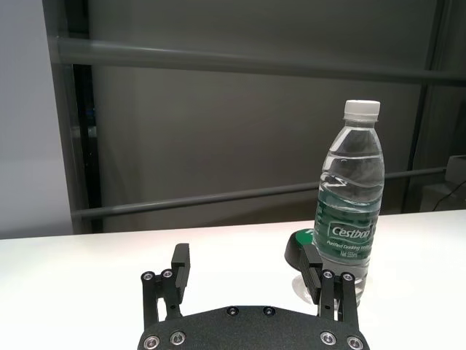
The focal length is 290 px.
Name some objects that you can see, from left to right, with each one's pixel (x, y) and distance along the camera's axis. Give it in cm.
black and green round object: [302, 237]; 40.8 cm
clear plastic water bottle: [351, 187]; 27.9 cm

